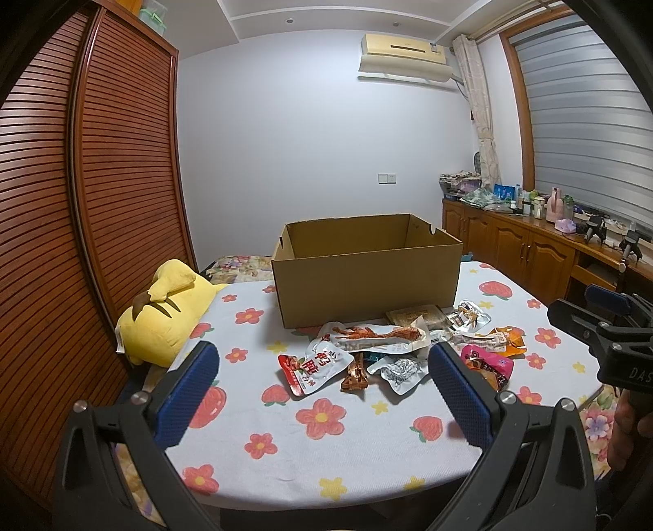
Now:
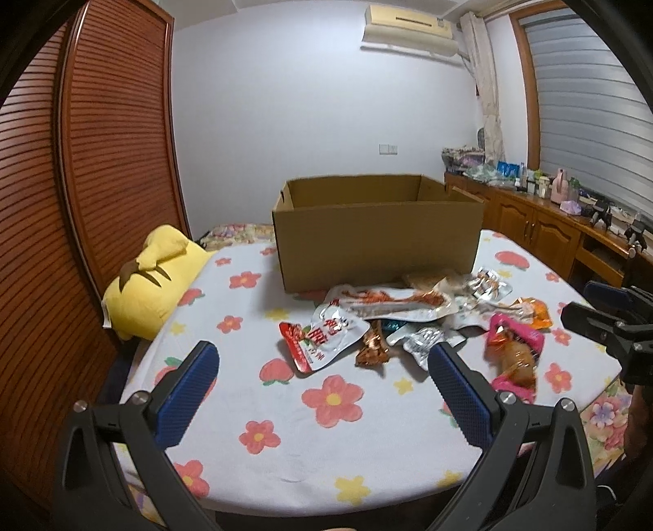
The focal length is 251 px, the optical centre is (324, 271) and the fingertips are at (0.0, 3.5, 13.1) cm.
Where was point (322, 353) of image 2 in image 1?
[313, 381]
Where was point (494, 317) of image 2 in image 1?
[465, 348]
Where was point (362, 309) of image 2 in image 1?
[348, 343]
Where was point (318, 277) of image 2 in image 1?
[314, 314]
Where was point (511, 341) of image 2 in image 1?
[480, 369]
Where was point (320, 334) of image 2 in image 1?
[312, 365]
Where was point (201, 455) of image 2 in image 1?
[211, 460]
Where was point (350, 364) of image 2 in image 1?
[336, 389]
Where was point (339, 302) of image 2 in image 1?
[330, 338]
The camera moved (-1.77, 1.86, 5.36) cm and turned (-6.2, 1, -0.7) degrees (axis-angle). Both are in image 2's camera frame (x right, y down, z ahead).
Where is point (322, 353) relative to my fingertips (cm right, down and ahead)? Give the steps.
Match in image 1: (313, 381)
Lens distortion: small
Without the rotation = (313, 381) rotated by (6.2, -1, 0.7) degrees = (308, 350)
Shift in x = 308 - 322 = -14 px
Pixels from centre = 308 - 324 = -16 px
Depth = (focal length × move right - pixels from centre × move ahead) / shift = (251 × (-1.77) - (-16) × 5.36) / (-14) = (-444.27 - (-85.76)) / (-14) = -358.51 / (-14) = 25.6 cm
Right of the camera ≈ -0.2 cm
Down from the camera ≈ 8.7 cm
Offset = (right, down, depth) - fingertips = (-0.2, 8.7, 25.6) - (0.0, 3.5, 13.1) = (-0.2, 5.2, 12.5) cm
Between the fingers? no
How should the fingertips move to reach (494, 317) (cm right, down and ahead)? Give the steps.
Match in image 1: (465, 348)
Lens distortion: too large to triangulate
Estimated depth ≈ 23.7 cm
Right of the camera ≈ 19.6 cm
Down from the camera ≈ 5.4 cm
Offset = (right, down, depth) - fingertips = (19.6, 5.4, 23.7) - (0.0, 3.5, 13.1) = (19.6, 1.9, 10.6) cm
Between the fingers? no
